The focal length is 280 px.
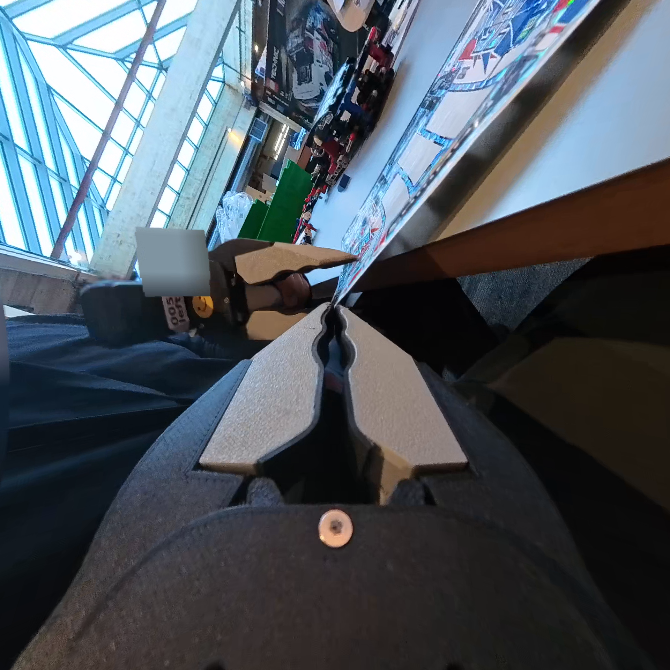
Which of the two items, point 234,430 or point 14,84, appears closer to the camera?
point 234,430

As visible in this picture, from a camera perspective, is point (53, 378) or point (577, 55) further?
point (53, 378)

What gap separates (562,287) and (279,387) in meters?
0.190

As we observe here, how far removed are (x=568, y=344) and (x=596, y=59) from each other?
0.423 ft

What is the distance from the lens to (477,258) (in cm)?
12.4

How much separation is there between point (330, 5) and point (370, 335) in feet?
2.695

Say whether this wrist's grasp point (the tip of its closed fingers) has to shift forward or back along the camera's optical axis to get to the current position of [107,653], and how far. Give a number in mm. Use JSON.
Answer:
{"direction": "back", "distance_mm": 116}

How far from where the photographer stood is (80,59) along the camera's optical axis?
4.869 m

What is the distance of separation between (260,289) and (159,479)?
0.202m

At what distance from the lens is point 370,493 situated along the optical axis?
0.221 metres

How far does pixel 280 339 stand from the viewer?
4.20 inches

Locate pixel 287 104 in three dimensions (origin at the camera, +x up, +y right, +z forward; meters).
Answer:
(0.797, -0.163, 0.970)

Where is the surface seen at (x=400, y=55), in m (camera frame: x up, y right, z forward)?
(0.366, 0.086, 0.368)

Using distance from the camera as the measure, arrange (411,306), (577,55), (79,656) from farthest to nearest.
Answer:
(411,306) > (577,55) > (79,656)

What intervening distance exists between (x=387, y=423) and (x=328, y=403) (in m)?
0.224

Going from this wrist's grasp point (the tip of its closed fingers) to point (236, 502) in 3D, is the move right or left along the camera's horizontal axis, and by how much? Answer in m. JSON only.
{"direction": "left", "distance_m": 0.020}

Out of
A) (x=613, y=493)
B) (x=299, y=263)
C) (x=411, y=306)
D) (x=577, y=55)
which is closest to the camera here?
(x=577, y=55)

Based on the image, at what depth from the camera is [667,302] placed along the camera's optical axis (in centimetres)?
12.6

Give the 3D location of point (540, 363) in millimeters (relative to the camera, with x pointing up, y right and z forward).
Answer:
(-17, 125, 171)

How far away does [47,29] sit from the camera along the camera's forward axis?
14.775 ft

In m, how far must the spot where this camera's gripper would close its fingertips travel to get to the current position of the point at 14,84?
7.497

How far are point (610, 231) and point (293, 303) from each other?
0.222 metres

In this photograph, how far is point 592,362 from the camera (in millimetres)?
146

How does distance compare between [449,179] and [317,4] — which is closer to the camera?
[449,179]

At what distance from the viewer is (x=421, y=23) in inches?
12.56

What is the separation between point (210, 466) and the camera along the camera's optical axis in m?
0.064

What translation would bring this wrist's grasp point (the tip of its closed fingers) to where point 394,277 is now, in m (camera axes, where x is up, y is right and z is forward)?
(0.025, 0.041, 0.037)
